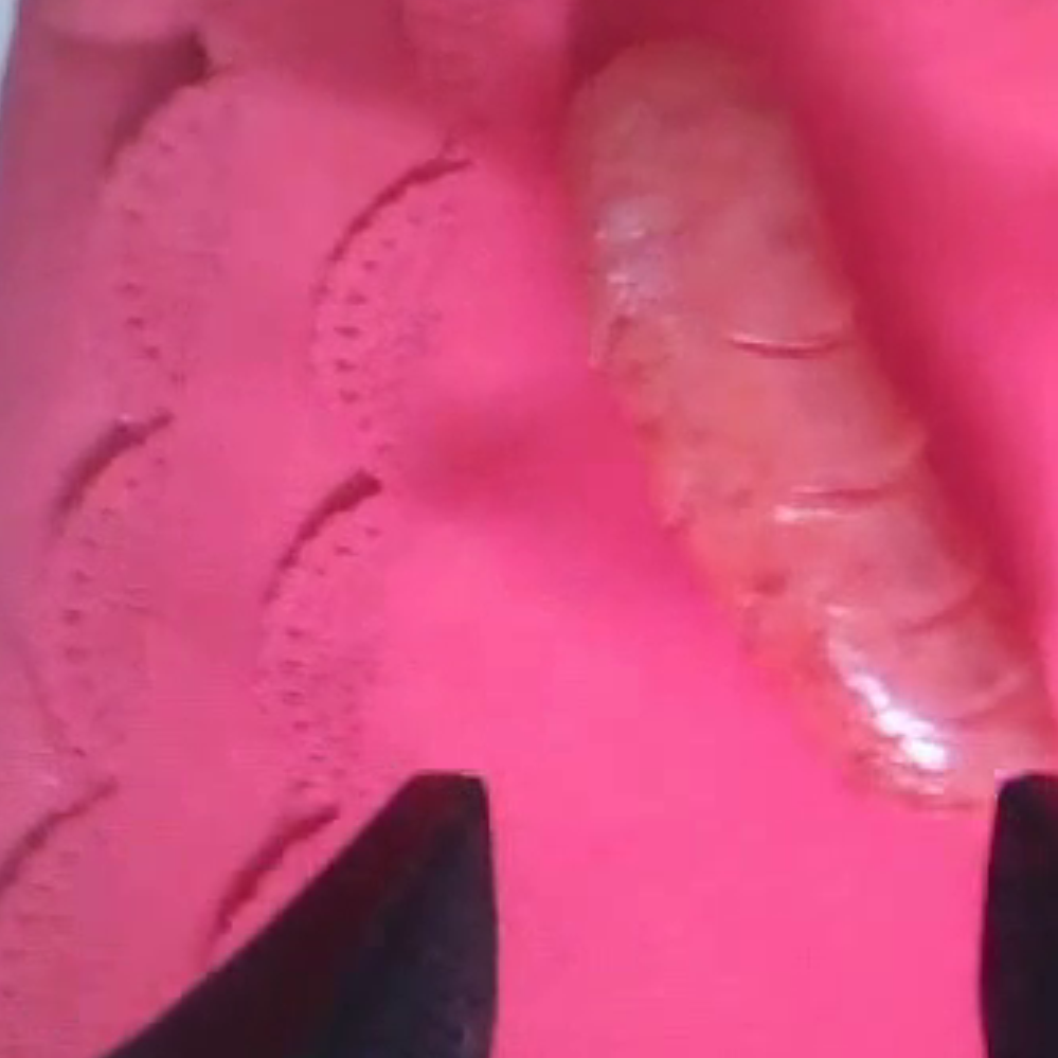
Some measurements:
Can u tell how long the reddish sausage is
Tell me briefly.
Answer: 0.087 m, roughly.
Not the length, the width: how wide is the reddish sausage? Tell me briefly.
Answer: About 0.028 m, judging by the image.
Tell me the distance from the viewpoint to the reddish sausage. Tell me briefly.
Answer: About 0.161 m.
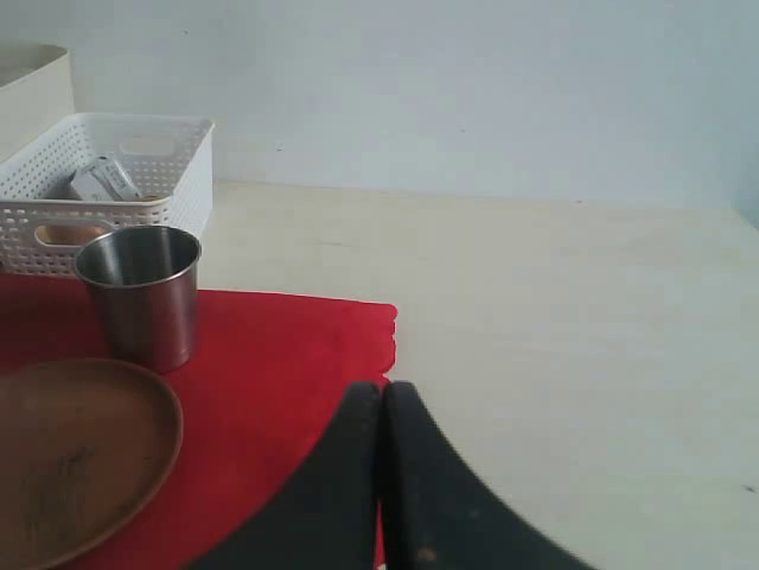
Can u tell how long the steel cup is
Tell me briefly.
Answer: 0.093 m, roughly.
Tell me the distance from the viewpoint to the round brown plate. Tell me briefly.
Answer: About 0.330 m.
